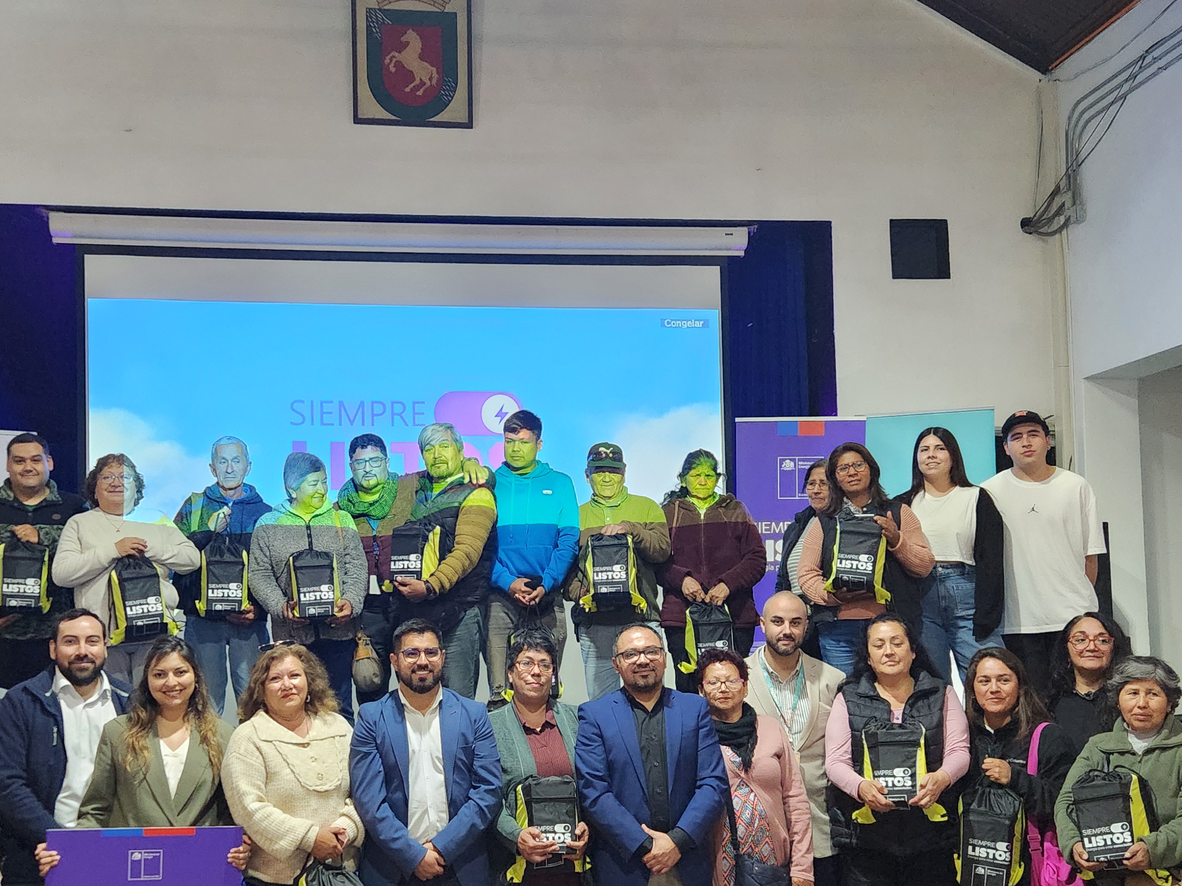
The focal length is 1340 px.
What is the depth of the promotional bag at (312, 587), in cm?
590.0
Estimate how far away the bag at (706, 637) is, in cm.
635.0
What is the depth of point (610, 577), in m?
5.875
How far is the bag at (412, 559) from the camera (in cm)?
635.0
